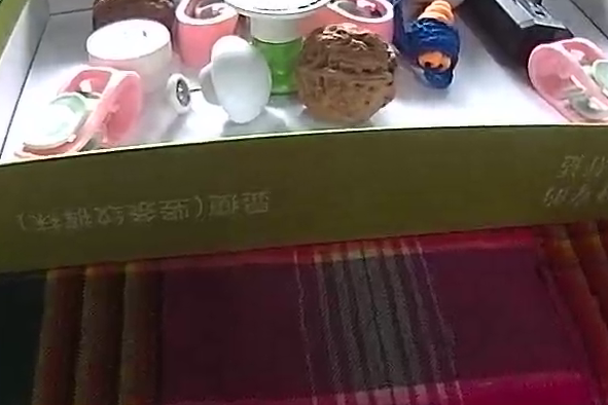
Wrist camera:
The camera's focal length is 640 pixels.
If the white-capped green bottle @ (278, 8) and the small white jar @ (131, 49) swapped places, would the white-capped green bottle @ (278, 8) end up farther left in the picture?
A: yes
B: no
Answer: A
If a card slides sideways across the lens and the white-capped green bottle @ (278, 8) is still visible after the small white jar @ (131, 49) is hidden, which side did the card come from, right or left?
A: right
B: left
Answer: B
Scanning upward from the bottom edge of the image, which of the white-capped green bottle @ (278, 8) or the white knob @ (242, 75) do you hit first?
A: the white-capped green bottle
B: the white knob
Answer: B
